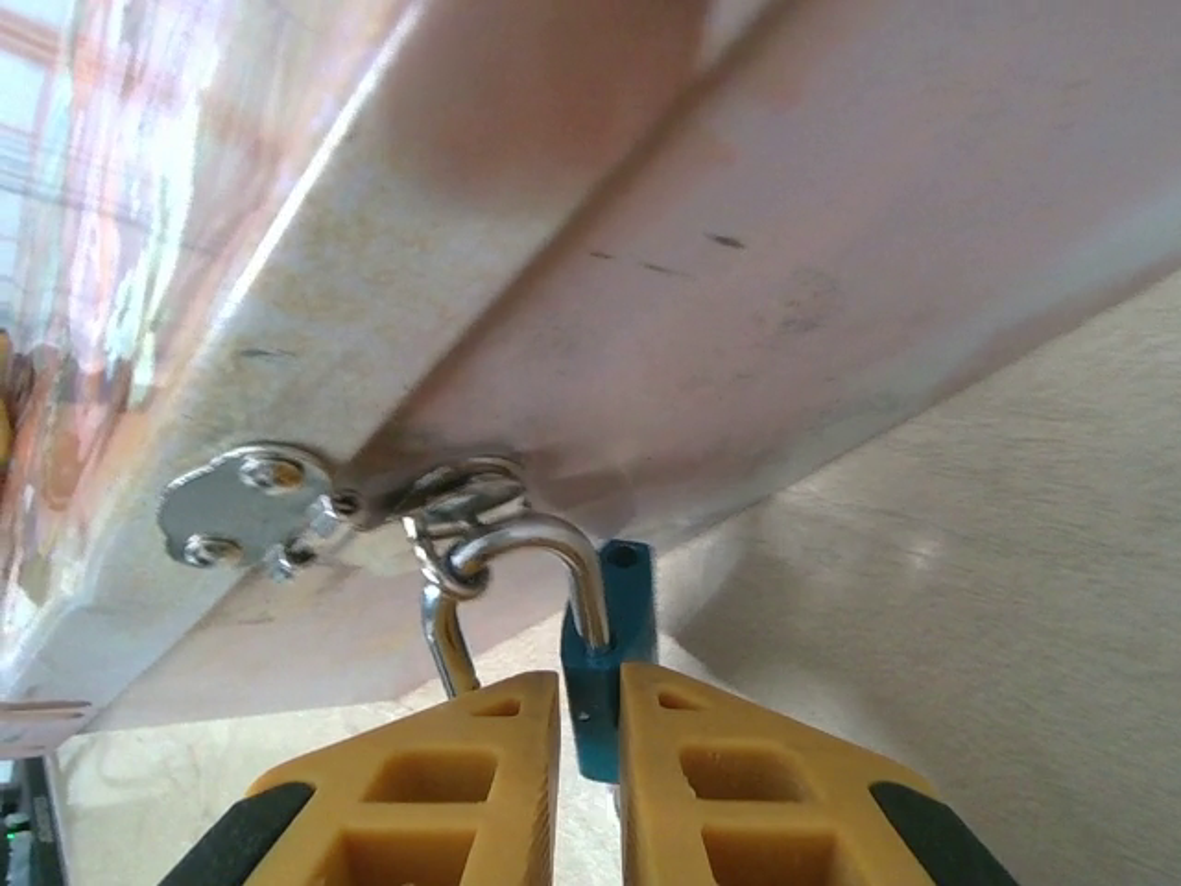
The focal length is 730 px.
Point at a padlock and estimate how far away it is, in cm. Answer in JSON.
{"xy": [620, 600], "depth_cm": 10.2}
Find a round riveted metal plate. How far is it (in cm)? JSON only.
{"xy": [231, 508], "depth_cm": 7.1}
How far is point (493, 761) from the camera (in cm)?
7.0
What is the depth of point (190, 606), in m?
0.09
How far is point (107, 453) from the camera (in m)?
0.08
